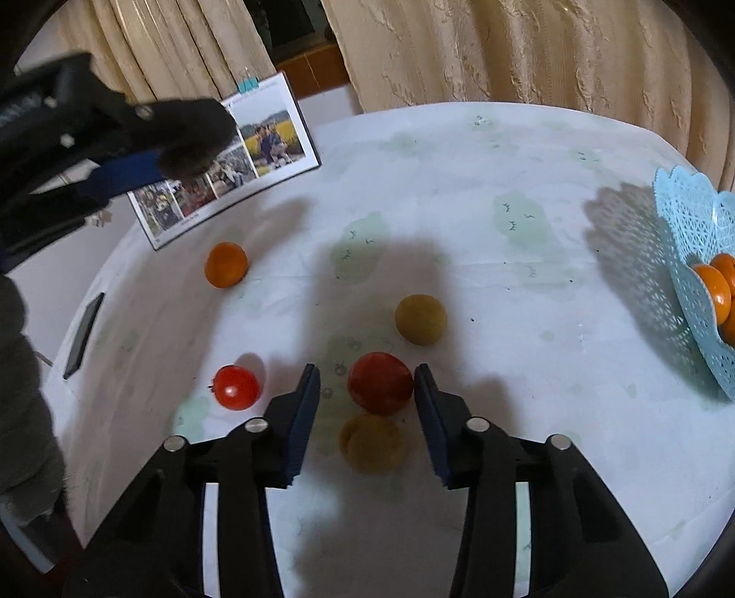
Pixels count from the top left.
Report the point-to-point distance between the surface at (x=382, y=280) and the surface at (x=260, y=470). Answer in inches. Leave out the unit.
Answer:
5.4
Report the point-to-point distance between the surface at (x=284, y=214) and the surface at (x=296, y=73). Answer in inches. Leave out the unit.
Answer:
20.9
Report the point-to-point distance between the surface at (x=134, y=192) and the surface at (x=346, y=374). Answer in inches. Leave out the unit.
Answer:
16.7
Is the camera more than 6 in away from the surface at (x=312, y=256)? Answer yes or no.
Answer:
Yes
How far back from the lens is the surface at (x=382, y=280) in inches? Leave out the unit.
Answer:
7.1
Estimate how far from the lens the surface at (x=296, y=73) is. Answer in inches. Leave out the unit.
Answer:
20.1
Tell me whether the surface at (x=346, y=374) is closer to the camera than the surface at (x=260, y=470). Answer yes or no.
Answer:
No
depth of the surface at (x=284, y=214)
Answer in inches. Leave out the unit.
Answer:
10.8
